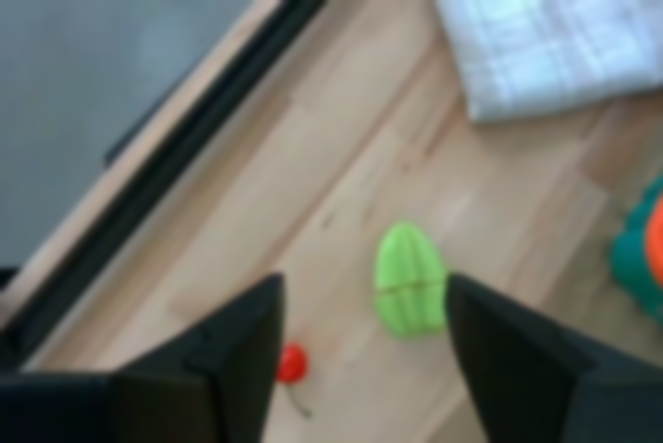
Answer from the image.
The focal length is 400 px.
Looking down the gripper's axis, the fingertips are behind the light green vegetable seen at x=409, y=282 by 0.14 m.
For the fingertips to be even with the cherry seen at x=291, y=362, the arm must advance 0.13 m.
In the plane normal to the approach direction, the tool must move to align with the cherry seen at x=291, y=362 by 0.04 m to the left and 0.13 m down.
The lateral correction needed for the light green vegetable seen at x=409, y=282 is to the right.
